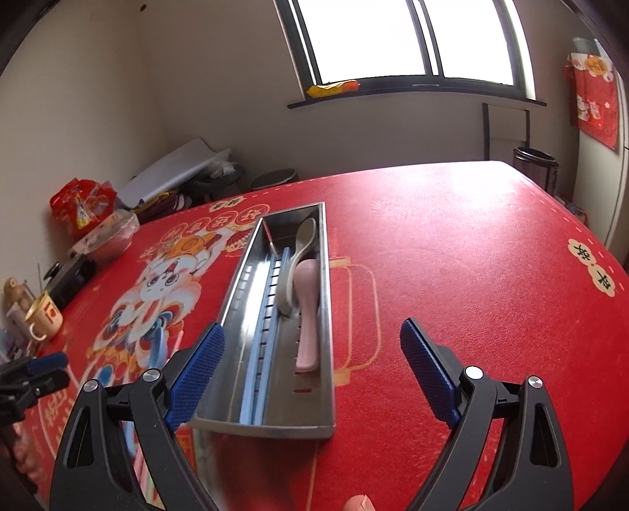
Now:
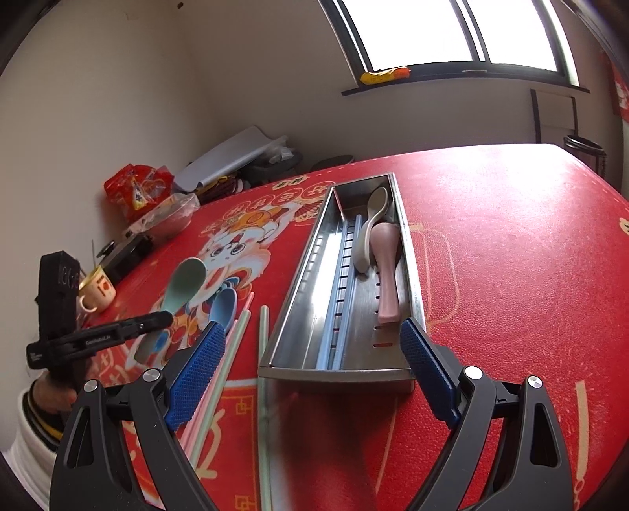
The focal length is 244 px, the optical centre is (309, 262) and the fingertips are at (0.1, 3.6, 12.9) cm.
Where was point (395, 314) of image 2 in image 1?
[312, 363]
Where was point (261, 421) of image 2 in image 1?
[199, 460]
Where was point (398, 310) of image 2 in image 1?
[317, 357]
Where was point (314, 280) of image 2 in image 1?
[240, 319]
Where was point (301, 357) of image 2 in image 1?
[227, 403]
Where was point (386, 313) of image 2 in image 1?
[303, 361]
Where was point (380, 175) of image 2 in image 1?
[310, 205]
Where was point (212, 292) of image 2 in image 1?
[148, 327]
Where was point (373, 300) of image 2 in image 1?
[294, 343]
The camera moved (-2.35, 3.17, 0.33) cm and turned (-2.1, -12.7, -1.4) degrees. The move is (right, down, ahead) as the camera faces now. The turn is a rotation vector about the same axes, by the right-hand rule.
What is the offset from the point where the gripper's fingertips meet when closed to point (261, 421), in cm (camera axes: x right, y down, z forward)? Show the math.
Same point in image 1: (199, 460)
Lens distortion: too large to triangulate
Depth ≈ 13.9 cm
Right of the camera ≈ -3.3 cm
Down from the camera ≈ 11.0 cm
From the fingertips = (right, down, depth) - fingertips = (-3.3, 11.0, 13.9) - (0.1, 3.6, 12.9) = (-3.4, 7.4, 1.0) cm
Would the fingertips close on that exact spot? no
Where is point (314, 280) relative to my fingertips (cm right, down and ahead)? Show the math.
Same point in image 1: (240, 319)
Lens distortion: too large to triangulate
Depth ≈ 21.6 cm
Right of the camera = (x - centre x) × depth / focal length = (314 - 309) × 21.6 / 244 = 0.4 cm
Down from the camera = (y - centre y) × depth / focal length = (280 - 262) × 21.6 / 244 = 1.6 cm
From the fingertips = (right, down, depth) - fingertips = (0.4, 1.6, 21.6) - (0.1, 3.6, 12.9) = (0.3, -2.0, 8.7) cm
Would the fingertips close on that exact spot? no
